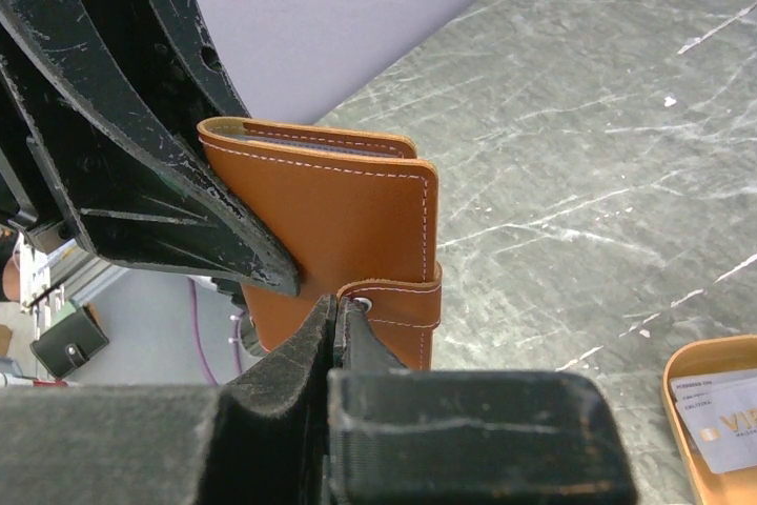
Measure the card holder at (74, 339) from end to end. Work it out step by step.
Real size ≈ 10.7 cm
Opposite edges: (42, 363), (97, 324)
Size in the image = √((97 - 42)² + (363 - 324)²) = 67 px
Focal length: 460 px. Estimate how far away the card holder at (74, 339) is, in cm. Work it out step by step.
Distance from the camera = focal length × real size / size in the image = 460 × 10.7 / 67 = 73.5 cm
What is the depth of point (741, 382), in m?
0.35
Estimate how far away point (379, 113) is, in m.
0.68
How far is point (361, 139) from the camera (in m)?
0.13
